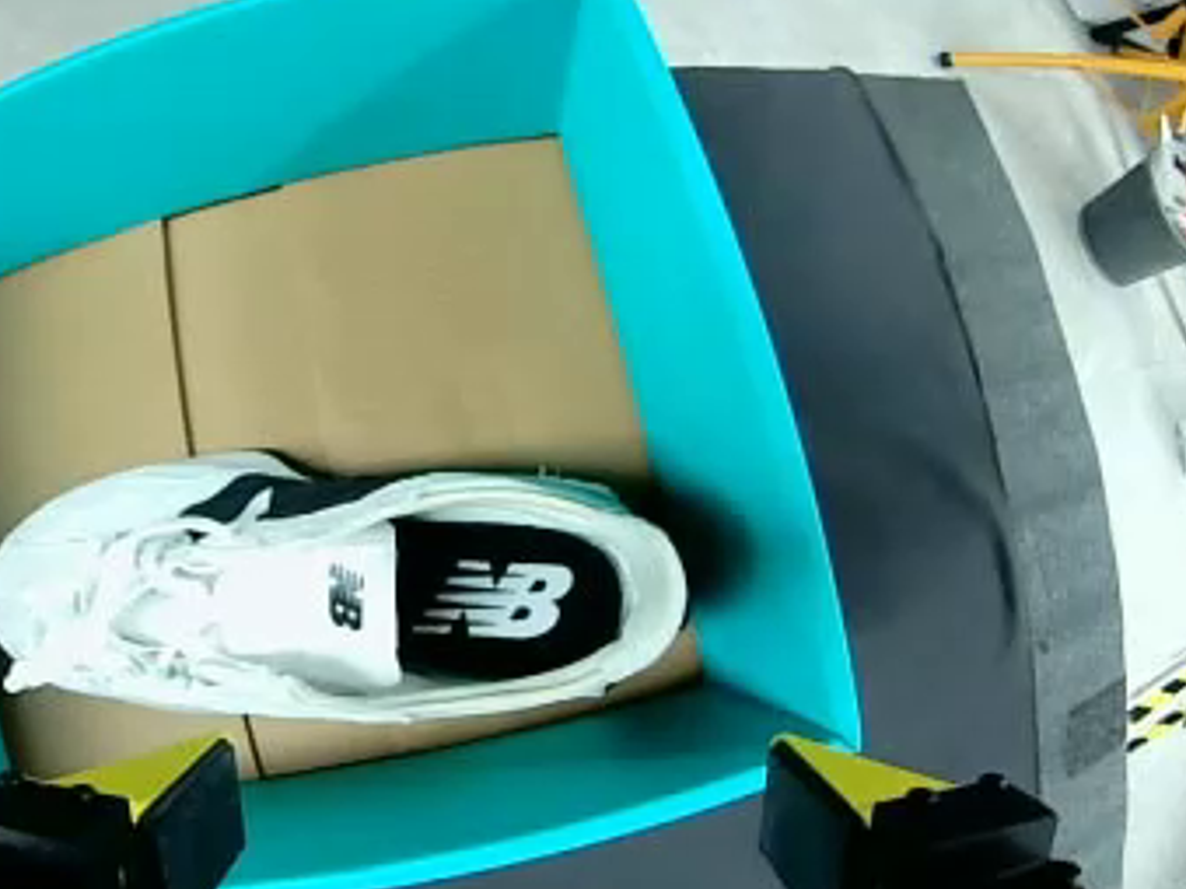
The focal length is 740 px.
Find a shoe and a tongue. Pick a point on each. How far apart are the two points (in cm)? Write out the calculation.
Shoe: pixel (236, 582), depth: about 23.2 cm
Tongue: pixel (306, 614), depth: about 22.9 cm
Difference in the image plane: about 2.7 cm
Depth difference = 23.2 - 22.9 = 0.3 cm
Total distance = sqrt(difference in the image plane^2 + depth difference^2) = sqrt(2.7^2 + 0.3^2) = 2.7 cm
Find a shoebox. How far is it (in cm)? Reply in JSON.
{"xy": [386, 215], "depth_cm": 34.3}
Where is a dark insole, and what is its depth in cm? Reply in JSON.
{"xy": [502, 600], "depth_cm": 27.9}
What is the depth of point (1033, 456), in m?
0.356
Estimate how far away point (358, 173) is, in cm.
34.4
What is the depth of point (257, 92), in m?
0.263
